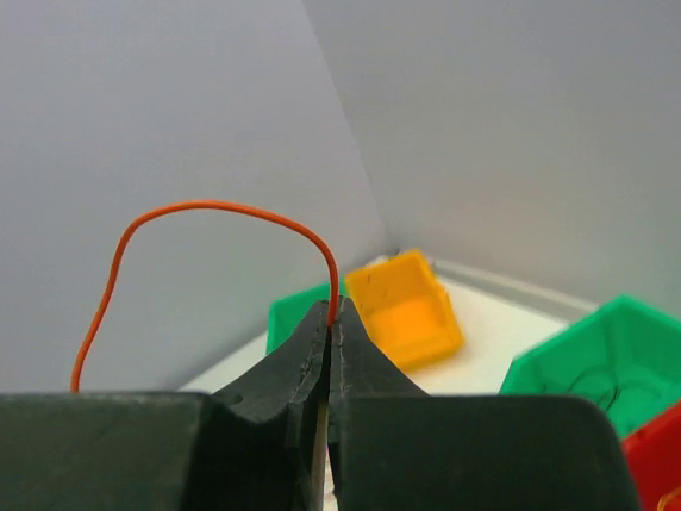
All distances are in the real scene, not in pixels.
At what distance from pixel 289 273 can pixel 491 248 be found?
34.7 cm

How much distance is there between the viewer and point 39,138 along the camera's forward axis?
0.613 metres

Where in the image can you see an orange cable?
(206, 205)

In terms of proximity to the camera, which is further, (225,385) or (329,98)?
(329,98)

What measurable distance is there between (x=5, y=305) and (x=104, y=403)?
73.9cm

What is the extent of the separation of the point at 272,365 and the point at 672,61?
45.3cm

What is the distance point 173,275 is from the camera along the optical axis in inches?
29.02

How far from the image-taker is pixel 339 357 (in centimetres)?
9.5

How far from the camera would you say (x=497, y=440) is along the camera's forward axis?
0.032 m

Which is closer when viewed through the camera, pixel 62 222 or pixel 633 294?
pixel 633 294

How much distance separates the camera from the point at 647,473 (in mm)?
345

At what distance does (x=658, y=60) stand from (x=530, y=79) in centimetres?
13.3

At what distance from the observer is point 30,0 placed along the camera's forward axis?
577 mm

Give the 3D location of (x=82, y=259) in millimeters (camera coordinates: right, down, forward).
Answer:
(-364, 5, 668)

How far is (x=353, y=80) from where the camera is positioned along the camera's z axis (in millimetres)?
766

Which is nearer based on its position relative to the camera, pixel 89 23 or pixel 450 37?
pixel 450 37

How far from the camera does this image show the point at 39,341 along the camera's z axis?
2.174 ft

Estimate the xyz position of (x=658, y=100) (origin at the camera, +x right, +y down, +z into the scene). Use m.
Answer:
(0.284, -0.138, 0.407)
